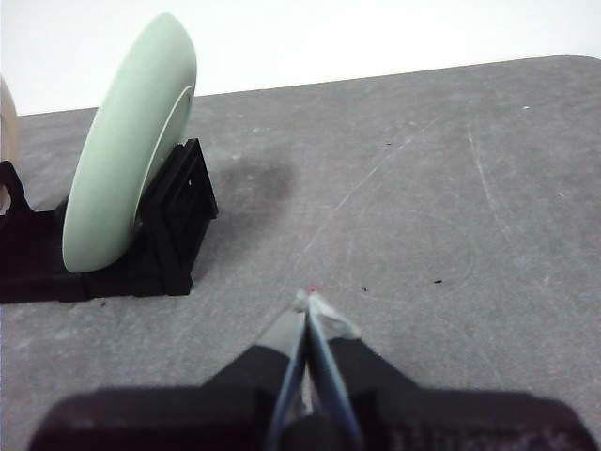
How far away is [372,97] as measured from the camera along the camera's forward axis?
63.8 centimetres

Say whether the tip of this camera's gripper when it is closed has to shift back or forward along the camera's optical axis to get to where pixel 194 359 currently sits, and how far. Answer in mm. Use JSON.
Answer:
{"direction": "forward", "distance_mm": 134}

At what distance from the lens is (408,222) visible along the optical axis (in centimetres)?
36.4

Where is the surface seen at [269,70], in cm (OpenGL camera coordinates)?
(-6.6, 26.0, -72.0)

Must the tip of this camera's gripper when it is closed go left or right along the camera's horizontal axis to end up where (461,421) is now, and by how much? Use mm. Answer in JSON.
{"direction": "right", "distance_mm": 19}

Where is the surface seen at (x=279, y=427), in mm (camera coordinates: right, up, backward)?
(-6, -40, -83)

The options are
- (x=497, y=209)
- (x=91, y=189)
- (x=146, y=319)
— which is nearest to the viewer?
(x=91, y=189)

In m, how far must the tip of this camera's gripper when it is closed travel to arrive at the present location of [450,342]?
0.157

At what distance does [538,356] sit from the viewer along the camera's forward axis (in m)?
0.242

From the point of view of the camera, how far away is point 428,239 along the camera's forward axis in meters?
0.342

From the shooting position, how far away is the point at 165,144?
291mm

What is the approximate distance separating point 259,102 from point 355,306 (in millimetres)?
473

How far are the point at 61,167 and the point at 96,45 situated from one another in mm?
267

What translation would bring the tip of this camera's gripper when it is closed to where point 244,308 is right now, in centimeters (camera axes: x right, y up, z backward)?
(-4.5, -3.4, -16.7)

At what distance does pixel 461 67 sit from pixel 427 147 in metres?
0.316

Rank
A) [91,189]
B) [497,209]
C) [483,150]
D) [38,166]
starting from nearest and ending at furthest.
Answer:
1. [91,189]
2. [497,209]
3. [483,150]
4. [38,166]

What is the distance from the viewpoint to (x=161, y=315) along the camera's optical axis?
0.305 m

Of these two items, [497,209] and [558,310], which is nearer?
[558,310]

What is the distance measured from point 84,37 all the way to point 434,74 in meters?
0.573

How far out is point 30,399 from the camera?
0.839 ft

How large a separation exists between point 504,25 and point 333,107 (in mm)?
317

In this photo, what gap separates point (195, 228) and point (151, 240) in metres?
0.072

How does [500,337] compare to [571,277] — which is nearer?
[500,337]

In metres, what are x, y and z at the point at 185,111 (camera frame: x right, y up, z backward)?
(-0.093, 0.086, -0.322)

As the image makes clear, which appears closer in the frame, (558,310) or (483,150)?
(558,310)

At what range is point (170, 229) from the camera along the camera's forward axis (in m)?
0.299

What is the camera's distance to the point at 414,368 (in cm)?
24.5
